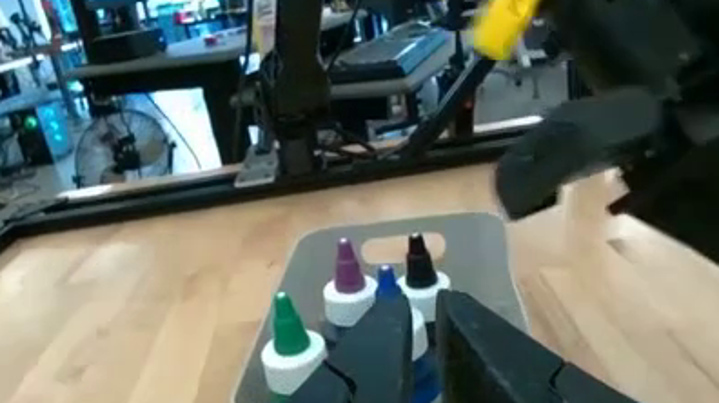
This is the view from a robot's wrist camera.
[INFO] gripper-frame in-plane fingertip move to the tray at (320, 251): Left: 1.6 inches / down: 4.4 inches
